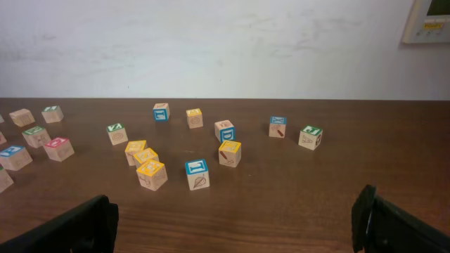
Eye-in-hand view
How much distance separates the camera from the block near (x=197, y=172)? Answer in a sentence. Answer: The distance between the lens and the block near (x=197, y=172) is 13 in.
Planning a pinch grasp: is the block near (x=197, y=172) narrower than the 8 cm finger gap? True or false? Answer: True
